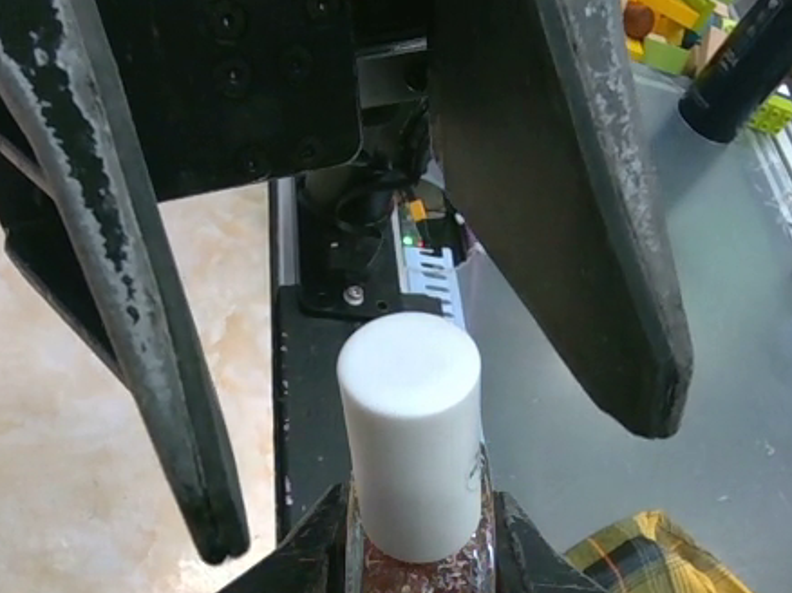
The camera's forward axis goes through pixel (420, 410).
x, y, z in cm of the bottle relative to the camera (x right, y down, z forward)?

(0.0, 2.1, 10.5)

